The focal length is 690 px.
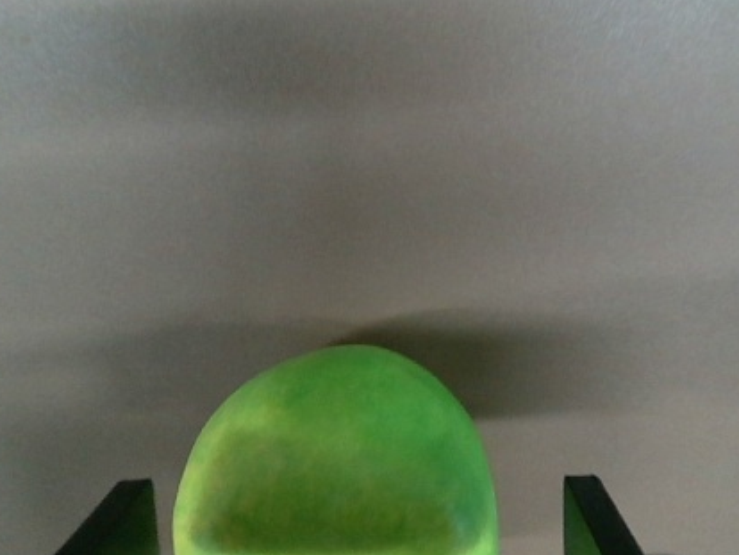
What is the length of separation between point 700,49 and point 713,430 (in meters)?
0.113

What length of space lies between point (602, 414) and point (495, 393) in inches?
1.31

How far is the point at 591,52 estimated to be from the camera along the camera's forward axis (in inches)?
6.66

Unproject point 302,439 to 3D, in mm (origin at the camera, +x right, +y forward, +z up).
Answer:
(-15, 159, -36)

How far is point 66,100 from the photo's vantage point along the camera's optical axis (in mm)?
191

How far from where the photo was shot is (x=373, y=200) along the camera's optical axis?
19.1 cm

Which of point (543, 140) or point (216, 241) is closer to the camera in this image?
point (543, 140)

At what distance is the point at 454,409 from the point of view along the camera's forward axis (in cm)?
18.2

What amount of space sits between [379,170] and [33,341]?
0.123 m

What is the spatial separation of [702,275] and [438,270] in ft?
0.242

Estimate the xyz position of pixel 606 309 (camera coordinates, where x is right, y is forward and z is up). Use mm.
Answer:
(68, 195, -9)

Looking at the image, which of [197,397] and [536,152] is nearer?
[536,152]

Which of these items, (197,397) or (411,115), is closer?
(411,115)

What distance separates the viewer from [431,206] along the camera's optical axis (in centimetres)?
19.0

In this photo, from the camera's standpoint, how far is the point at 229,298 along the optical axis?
20.8cm

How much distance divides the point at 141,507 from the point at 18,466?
0.119m

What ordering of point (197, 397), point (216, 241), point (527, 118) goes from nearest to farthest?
point (527, 118) → point (216, 241) → point (197, 397)

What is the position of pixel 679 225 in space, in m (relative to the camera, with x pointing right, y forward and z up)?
(0.084, 0.183, 0.014)

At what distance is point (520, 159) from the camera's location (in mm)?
182

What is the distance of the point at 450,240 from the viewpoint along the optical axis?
19.3cm

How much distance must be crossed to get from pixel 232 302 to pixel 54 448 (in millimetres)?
85

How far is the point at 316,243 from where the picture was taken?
198mm

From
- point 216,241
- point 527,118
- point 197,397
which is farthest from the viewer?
point 197,397
